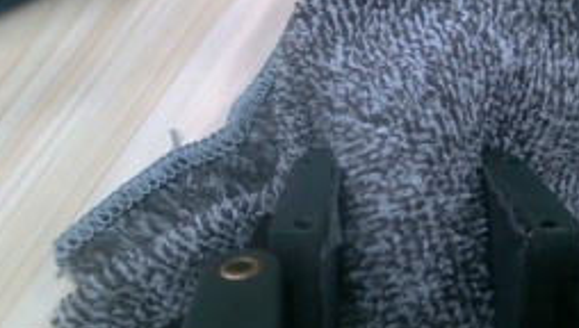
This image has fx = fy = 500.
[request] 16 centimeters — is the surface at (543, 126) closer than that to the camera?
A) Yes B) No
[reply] A
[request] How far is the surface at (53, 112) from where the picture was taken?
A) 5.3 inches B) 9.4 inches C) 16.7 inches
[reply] A
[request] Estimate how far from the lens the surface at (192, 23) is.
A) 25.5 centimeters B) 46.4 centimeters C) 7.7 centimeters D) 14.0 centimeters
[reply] D
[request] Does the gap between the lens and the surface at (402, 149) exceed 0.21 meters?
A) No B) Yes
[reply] A
